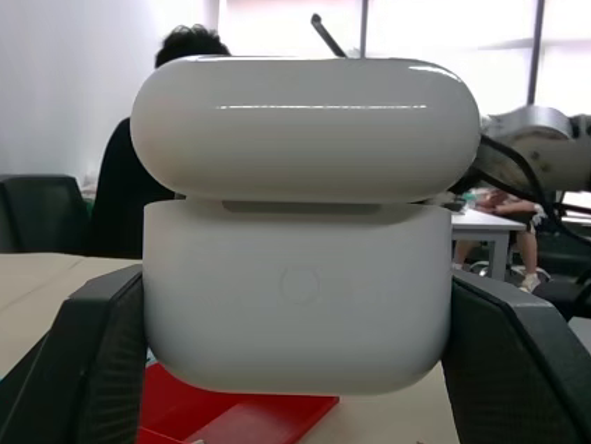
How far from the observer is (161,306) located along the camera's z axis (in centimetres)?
8.7

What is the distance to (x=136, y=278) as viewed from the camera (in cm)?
9.0

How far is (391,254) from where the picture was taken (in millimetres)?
87

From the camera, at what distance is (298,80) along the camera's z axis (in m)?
0.080

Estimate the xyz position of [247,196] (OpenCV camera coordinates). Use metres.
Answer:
(-0.007, -0.004, 0.085)

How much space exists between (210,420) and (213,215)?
0.779 feet

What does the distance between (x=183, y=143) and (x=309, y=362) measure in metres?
0.039

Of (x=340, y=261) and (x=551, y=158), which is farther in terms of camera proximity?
(x=551, y=158)

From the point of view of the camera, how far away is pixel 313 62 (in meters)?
0.082

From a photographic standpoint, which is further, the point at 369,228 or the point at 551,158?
the point at 551,158

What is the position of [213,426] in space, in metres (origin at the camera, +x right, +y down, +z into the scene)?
(-0.045, 0.111, 0.291)

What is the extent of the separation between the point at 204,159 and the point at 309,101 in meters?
0.017

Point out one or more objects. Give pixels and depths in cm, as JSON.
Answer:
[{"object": "case", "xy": [296, 291], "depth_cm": 8.7}]

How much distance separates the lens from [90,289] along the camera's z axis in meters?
0.084

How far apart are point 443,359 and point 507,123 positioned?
33.5cm

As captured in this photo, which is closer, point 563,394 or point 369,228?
point 563,394

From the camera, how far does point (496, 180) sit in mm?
398

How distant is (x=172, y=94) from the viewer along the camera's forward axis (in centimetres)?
7.9
